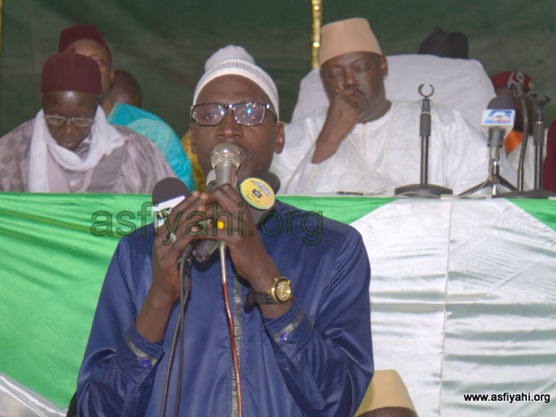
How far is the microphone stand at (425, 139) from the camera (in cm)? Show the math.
Edges: (423, 83), (423, 198)
Actual size across the view ≈ 28.1 cm
Apparent size = 198 − 83 = 115 px
Focal length ≈ 2040 px
Depth = focal length × actual size / apparent size = 2040 × 28.1 / 115 = 498.5 cm
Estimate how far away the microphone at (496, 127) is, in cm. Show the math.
Edges: (501, 95), (494, 159)
Actual size across the view ≈ 15.5 cm
Apparent size = √((501 − 494)² + (159 − 95)²) = 64 px
Depth = focal length × actual size / apparent size = 2040 × 15.5 / 64 = 494.1 cm
